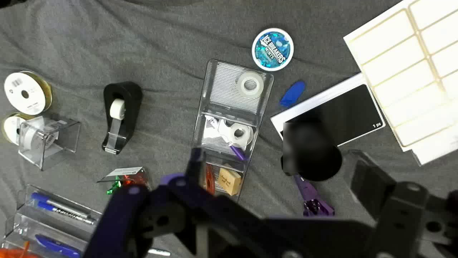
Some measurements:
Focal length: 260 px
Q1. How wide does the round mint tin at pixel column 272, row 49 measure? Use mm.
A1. 79 mm

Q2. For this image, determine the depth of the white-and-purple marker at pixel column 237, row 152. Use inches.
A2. 23.5 in

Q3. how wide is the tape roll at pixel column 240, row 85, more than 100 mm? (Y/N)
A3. N

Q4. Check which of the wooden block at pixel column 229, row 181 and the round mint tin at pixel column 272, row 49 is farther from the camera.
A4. the wooden block

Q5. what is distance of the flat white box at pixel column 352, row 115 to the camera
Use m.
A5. 0.546 m

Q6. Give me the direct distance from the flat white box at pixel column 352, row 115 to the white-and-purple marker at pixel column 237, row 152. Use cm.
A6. 25.7 cm

